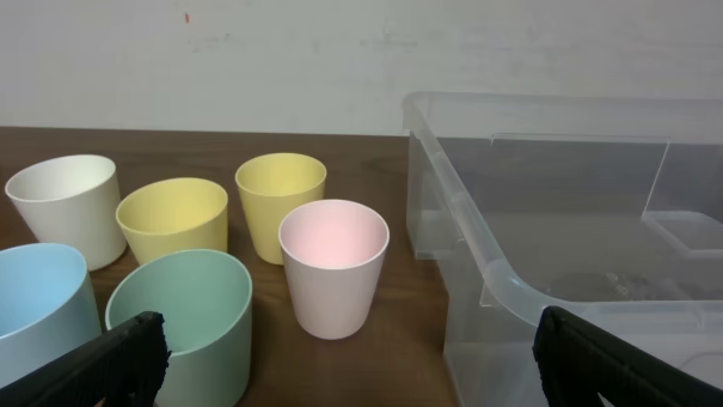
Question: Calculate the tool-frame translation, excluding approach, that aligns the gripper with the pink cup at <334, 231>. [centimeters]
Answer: To line the gripper up with the pink cup at <334, 231> in its own frame, it should move 0.7 cm to the left and 8.9 cm down.

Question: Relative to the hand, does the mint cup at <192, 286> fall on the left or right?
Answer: The lateral correction needed for the mint cup at <192, 286> is to the left.

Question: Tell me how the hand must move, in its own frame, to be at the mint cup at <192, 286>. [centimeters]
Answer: In the end effector's own frame, reaching the mint cup at <192, 286> takes a move of 9.8 cm to the left, 9.4 cm down and 12.9 cm forward.

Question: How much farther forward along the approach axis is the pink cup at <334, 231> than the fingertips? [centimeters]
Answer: Counting only the direction the gripper points, the pink cup at <334, 231> is ahead of the jaw tips by 19.0 cm.

